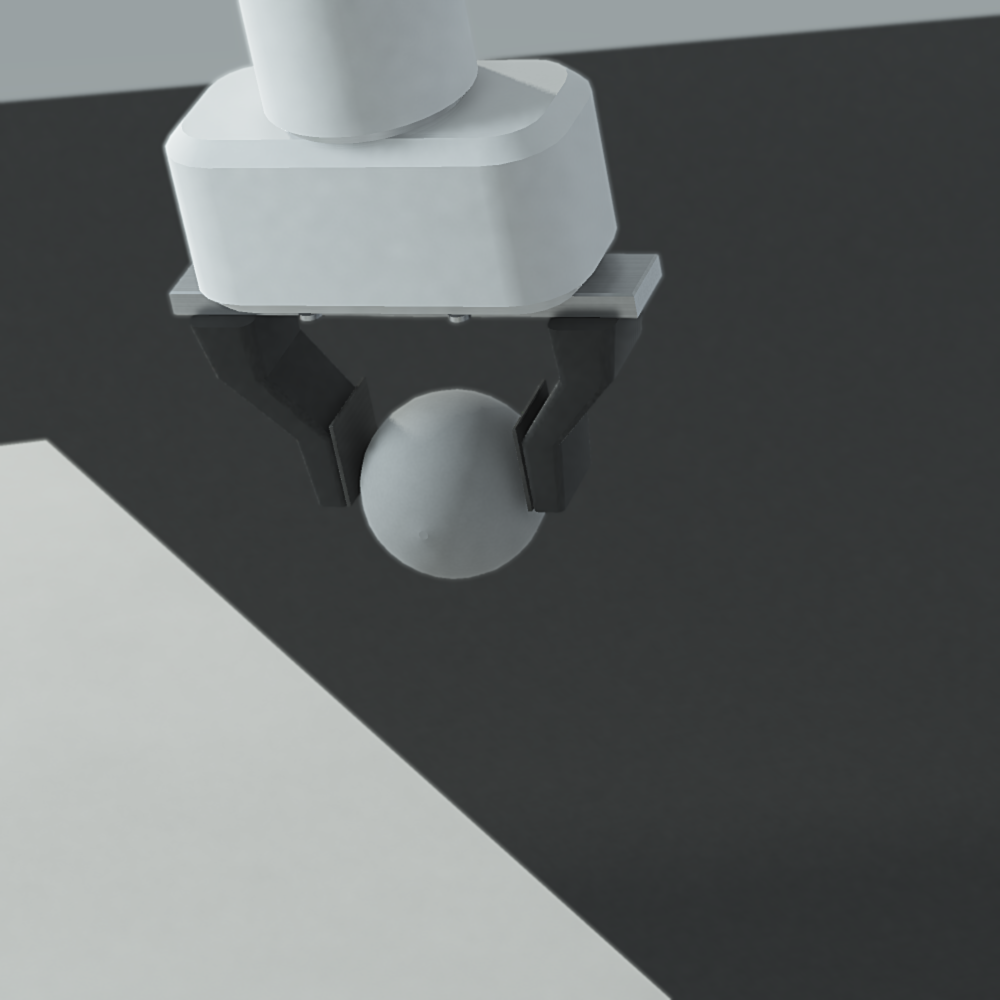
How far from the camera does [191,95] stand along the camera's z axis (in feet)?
19.187

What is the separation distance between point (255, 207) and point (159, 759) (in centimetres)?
40.6

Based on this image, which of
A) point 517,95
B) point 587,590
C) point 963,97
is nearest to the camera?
point 517,95

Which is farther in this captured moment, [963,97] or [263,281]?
[963,97]

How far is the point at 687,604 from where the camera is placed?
3985mm

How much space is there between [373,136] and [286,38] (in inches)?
1.07

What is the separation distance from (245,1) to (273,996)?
13.40 inches

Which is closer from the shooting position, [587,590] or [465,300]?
[465,300]

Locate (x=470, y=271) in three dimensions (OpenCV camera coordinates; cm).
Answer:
(-0.6, -4.7, 86.2)

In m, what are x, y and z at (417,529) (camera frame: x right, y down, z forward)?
(-0.018, 0.006, 0.904)

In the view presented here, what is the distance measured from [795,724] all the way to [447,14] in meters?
2.883

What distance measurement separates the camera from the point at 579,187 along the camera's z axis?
861 millimetres

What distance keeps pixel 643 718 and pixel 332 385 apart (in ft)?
9.198

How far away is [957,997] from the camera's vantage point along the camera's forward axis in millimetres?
3194

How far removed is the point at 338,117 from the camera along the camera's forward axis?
33.50 inches

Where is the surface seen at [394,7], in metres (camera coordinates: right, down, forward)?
(-0.021, -0.099, 0.841)

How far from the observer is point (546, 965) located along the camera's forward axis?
1121 millimetres

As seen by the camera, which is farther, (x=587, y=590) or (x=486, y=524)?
(x=587, y=590)

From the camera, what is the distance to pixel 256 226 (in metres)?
0.873

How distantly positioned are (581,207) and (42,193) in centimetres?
453.1

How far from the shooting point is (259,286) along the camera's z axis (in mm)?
881

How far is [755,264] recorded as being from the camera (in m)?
5.097

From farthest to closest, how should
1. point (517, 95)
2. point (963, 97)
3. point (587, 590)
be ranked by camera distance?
point (963, 97)
point (587, 590)
point (517, 95)
